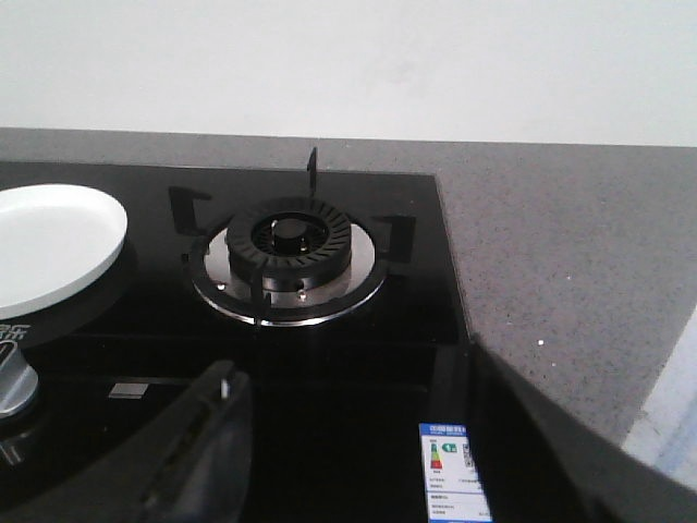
the energy label sticker at (452, 470) distance to camera: 324 millimetres
dist the energy label sticker at (452, 470) to the surface at (108, 210): 387 millimetres
the surface at (88, 439) depth: 337 millimetres
the surface at (88, 439) to the surface at (122, 208) dist: 237 millimetres
